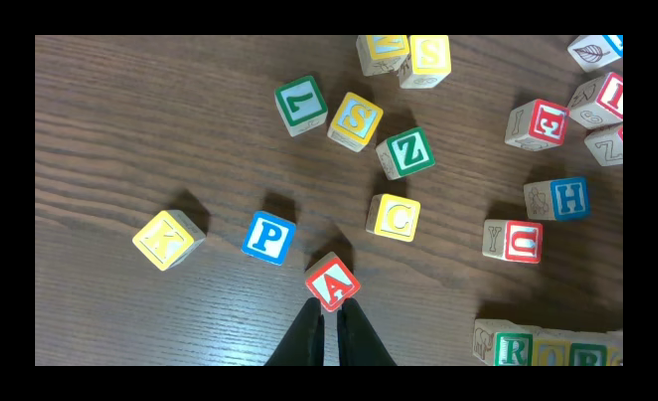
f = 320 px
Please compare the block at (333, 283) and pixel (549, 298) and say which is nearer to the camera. The block at (333, 283).
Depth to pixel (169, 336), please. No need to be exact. About 10 in.
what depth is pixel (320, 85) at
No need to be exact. About 10 in.
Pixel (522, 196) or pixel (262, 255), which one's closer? Pixel (262, 255).
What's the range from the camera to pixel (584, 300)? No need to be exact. About 11 in.
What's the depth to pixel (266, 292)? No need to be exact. About 10 in.
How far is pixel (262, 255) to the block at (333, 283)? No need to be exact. About 2 in.
